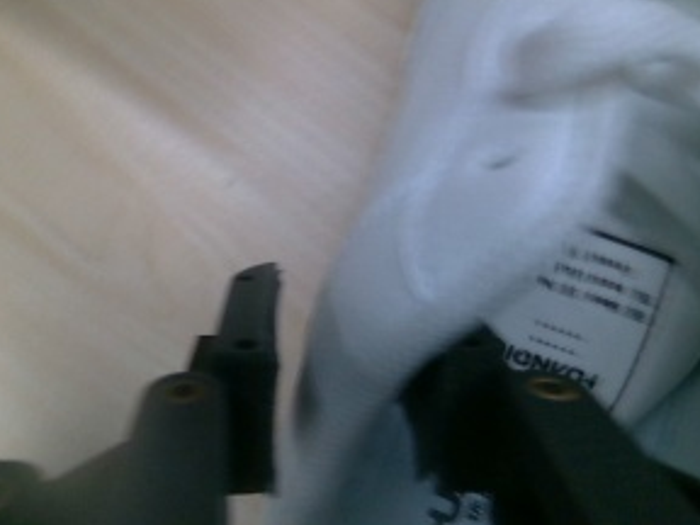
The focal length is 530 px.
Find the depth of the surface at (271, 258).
Looks like 7 inches.

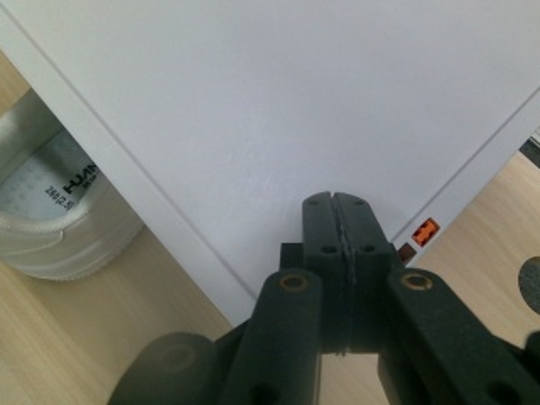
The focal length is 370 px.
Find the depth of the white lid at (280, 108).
Looks like 5 inches.

